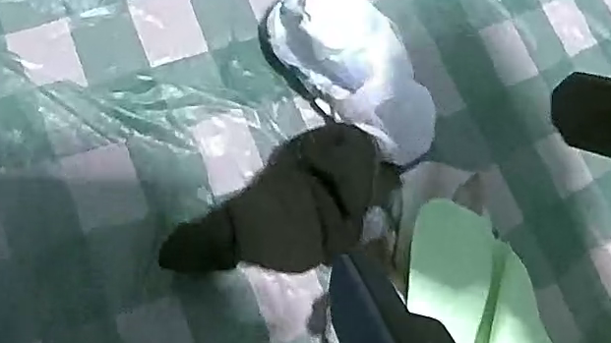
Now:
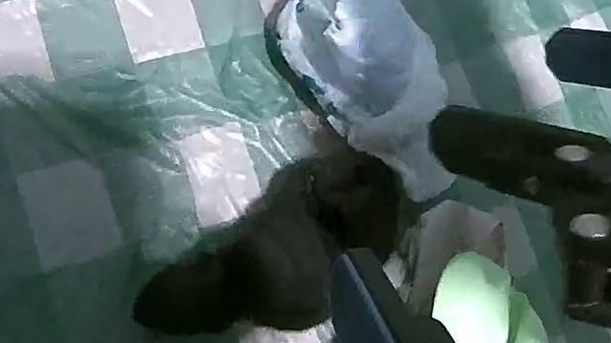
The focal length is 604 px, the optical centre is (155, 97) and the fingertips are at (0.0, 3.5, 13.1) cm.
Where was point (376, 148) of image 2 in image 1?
[357, 121]
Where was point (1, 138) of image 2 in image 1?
[46, 131]
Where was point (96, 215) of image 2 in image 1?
[126, 189]
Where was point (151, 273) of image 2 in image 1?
[171, 234]
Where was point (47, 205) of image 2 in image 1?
[86, 183]
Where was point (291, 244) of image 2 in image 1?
[290, 206]
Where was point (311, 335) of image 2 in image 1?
[313, 280]
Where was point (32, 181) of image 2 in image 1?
[73, 163]
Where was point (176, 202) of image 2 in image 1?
[192, 176]
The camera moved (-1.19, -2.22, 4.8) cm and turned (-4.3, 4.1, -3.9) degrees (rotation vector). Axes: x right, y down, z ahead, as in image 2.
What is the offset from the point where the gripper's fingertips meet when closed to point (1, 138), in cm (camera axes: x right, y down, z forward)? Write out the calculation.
In image 1: (46, 131)
Lens distortion: small
Without the rotation = (46, 131) rotated by (4.3, -4.1, 3.9) degrees = (0, 77)
Shift in y = 77 − 138 = -61 px
Pixels from centre = 77 − 97 = -20 px
Depth = (focal length × move down − pixels from centre × move ahead) / shift = (604 × (-2.22) − (-20) × 4.8) / (-61) = (-1340.88 − (-96)) / (-61) = -1244.88 / (-61) = 20.4 cm
Right of the camera = (x − centre x) × depth / focal length = (1 − 155) × 20.4 / 604 = -5.2 cm
Down from the camera = (y − centre y) × depth / focal length = (138 − 97) × 20.4 / 604 = 1.4 cm
From the fingertips = (right, down, depth) − fingertips = (-5.2, 1.4, 20.4) − (0.0, 3.5, 13.1) = (-5.2, -2.1, 7.3) cm
Between the fingers? no
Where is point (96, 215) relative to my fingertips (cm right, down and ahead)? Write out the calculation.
In image 1: (126, 189)
Lens distortion: small
Without the rotation = (126, 189) rotated by (4.3, -4.1, 3.9) degrees = (78, 140)
Shift in y = 140 − 215 = -75 px
Pixels from centre = 140 − 97 = 43 px
Depth = (focal length × move down − pixels from centre × move ahead) / shift = (604 × (-2.22) − 43 × 4.8) / (-75) = (-1340.88 − 206.4) / (-75) = -1547.28 / (-75) = 20.6 cm
Right of the camera = (x − centre x) × depth / focal length = (96 − 155) × 20.6 / 604 = -2.0 cm
Down from the camera = (y − centre y) × depth / focal length = (215 − 97) × 20.6 / 604 = 4.0 cm
From the fingertips = (right, down, depth) − fingertips = (-2.0, 4.0, 20.6) − (0.0, 3.5, 13.1) = (-2.0, 0.5, 7.5) cm
Between the fingers? no
